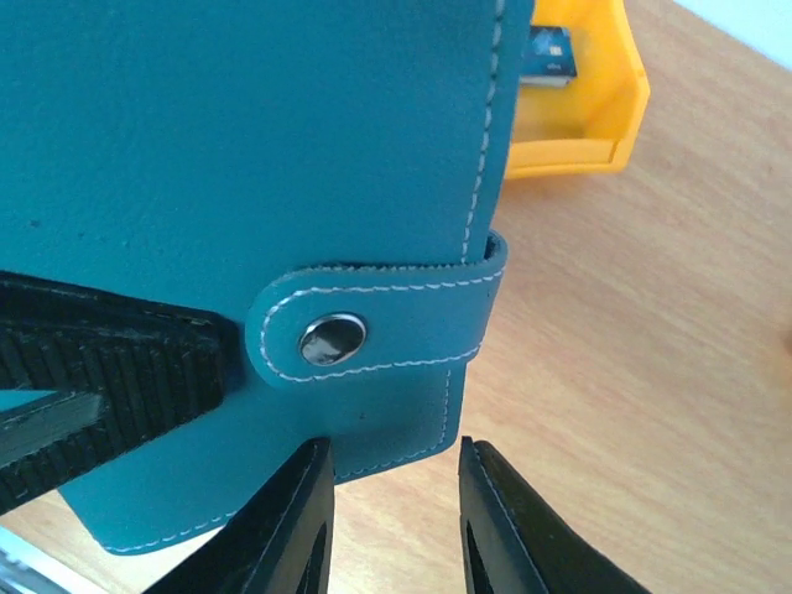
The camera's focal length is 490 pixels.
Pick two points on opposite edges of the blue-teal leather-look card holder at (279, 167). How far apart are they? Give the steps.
True size ≈ 6.1 cm
Edges: (25, 277), (500, 277)
Size in the image = 500 - 25 = 475 px
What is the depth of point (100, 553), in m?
0.323
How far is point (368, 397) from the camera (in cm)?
8.7
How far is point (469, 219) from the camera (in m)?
0.067
